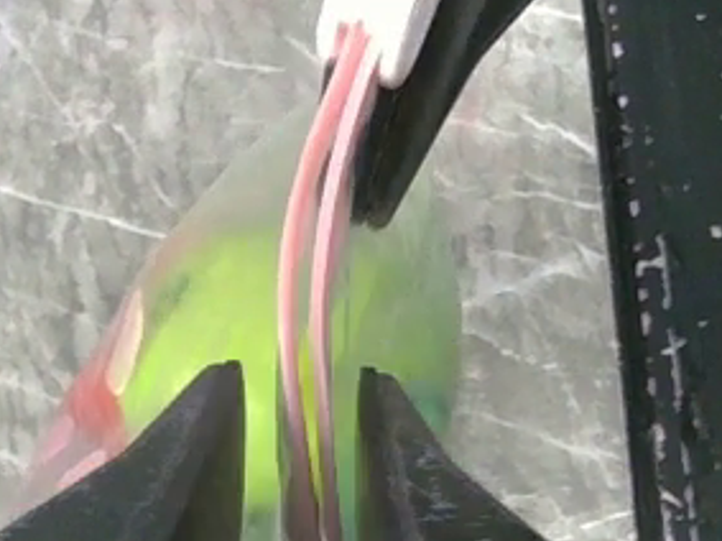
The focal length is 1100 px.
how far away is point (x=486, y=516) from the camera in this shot 9.3cm
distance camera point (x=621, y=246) 40.1cm
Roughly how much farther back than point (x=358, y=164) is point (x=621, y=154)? 26.9cm
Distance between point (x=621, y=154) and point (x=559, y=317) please 6.5cm
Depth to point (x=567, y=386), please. 39.6cm
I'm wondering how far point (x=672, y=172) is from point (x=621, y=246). 3.2cm
